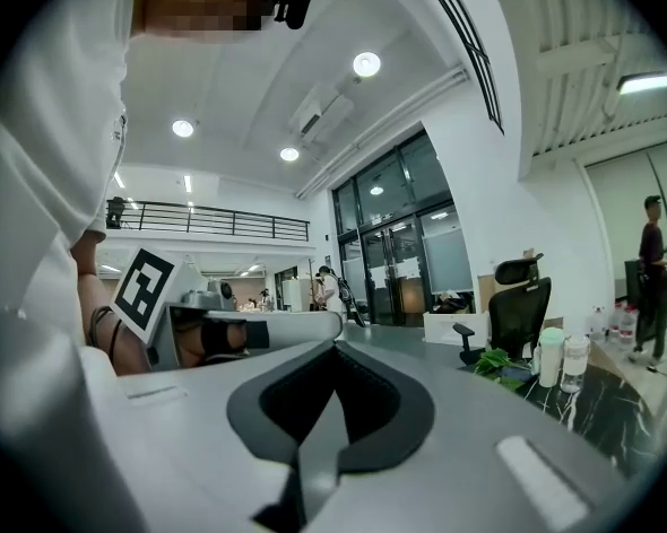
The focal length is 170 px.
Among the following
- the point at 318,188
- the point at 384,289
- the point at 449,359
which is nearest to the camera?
the point at 449,359

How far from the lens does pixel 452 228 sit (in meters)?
2.99

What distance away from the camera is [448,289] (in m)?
3.08

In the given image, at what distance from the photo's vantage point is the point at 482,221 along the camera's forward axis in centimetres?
230.3

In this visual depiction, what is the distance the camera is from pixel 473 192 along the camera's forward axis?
2.36 meters

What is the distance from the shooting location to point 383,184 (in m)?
4.34

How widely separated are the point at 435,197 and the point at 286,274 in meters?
7.54

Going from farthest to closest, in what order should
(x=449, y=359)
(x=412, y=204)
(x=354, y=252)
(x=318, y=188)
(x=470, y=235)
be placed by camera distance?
(x=318, y=188)
(x=354, y=252)
(x=412, y=204)
(x=470, y=235)
(x=449, y=359)

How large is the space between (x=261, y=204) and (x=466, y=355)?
21.475ft

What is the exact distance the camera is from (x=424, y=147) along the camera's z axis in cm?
328.6

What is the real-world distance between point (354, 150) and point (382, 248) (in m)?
2.94

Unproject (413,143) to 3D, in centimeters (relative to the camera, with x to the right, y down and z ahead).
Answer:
(202.6, -314.3, 351.1)

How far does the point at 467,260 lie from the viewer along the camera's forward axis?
9.096ft

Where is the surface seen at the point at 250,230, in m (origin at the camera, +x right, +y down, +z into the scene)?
(-2.586, -1.090, 4.955)

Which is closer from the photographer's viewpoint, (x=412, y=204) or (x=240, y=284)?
(x=412, y=204)

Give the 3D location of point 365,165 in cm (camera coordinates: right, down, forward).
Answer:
(95.5, -305.2, 459.9)

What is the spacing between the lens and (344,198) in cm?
563.8

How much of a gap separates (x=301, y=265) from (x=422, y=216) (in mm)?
5127

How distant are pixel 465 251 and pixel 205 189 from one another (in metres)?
7.61

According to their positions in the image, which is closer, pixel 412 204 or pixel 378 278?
pixel 412 204

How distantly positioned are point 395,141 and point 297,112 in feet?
8.64

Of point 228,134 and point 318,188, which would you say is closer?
point 228,134

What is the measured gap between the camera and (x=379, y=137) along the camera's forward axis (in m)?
3.76
